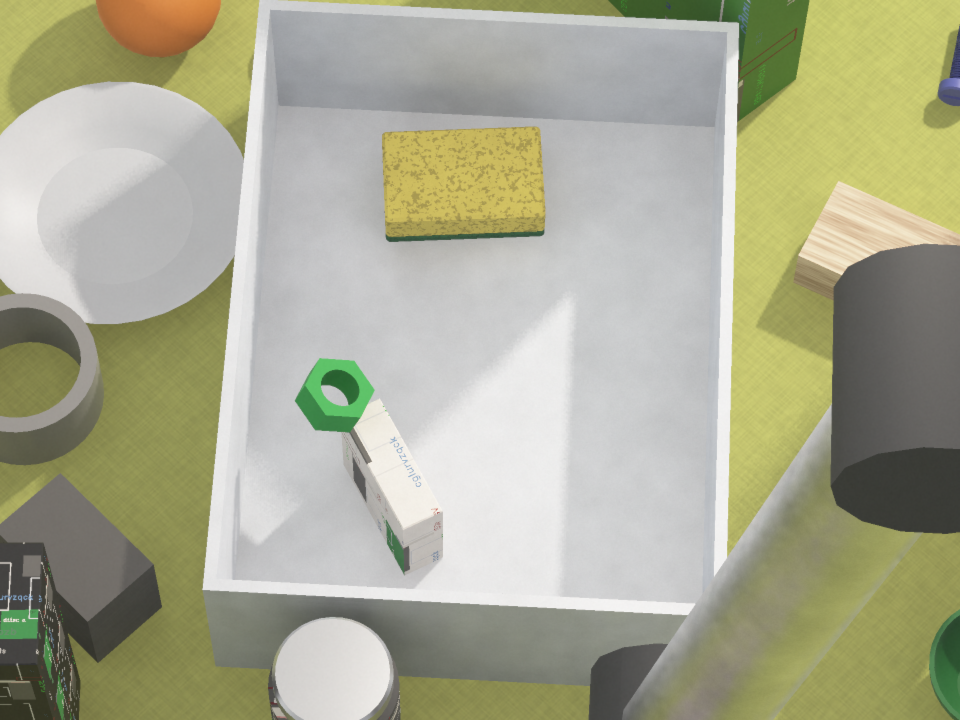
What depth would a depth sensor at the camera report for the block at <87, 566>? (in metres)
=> 2.04 m
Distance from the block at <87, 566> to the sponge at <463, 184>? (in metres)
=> 0.36 m
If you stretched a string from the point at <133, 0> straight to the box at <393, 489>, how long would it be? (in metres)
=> 0.39 m
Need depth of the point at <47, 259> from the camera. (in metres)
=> 2.20 m
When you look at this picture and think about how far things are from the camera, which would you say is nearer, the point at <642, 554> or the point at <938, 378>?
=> The point at <938, 378>
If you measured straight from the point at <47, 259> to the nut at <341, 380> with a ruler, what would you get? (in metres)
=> 0.24 m
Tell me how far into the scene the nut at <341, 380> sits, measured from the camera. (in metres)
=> 2.07 m
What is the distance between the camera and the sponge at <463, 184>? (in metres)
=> 2.19 m
